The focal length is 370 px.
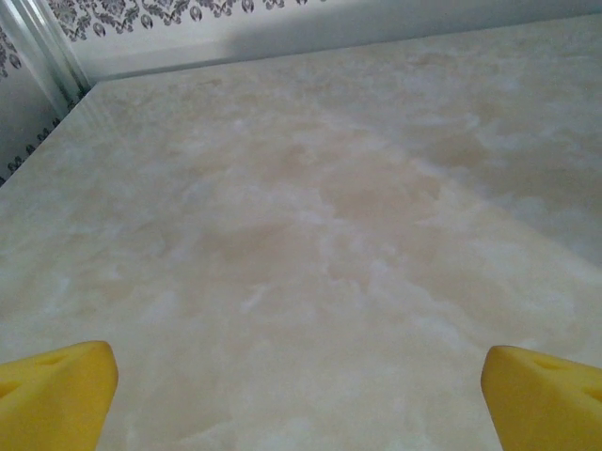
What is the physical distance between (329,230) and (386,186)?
0.049 meters

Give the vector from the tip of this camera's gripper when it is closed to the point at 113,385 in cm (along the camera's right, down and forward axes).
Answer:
(-4.8, 0.6, 0.1)

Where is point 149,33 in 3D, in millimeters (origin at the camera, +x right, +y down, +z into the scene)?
(-170, -228, 428)

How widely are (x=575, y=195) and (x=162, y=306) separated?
0.228m

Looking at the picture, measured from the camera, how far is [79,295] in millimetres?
204

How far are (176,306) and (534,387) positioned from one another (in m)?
0.158

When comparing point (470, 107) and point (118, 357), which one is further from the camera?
point (470, 107)

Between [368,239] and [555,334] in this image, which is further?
[368,239]

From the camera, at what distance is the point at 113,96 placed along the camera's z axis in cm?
39.3

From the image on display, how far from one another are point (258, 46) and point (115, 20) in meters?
0.165

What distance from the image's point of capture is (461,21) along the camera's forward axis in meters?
0.402

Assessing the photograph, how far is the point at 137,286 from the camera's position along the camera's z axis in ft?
0.663

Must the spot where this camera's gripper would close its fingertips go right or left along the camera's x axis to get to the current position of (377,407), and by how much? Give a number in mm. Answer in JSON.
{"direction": "right", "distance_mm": 31}

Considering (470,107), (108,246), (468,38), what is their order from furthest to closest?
(468,38), (470,107), (108,246)

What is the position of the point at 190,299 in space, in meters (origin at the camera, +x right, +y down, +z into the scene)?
(-0.054, 0.036, 0.191)

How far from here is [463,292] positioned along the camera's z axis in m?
0.169

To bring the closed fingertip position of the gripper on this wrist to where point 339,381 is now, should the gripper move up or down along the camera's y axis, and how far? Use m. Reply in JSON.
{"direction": "down", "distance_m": 0.028}

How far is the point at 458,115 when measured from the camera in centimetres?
27.0

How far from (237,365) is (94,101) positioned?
1.175 feet

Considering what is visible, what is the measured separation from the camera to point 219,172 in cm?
26.5

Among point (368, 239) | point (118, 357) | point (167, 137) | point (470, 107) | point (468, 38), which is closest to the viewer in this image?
point (118, 357)

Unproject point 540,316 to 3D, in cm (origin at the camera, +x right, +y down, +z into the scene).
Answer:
(10.5, 3.7, 15.6)

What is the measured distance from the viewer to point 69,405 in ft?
0.254

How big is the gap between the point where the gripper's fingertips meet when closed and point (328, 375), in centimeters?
6.6

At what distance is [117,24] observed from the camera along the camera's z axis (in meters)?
0.423

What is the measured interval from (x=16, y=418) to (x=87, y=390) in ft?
0.066
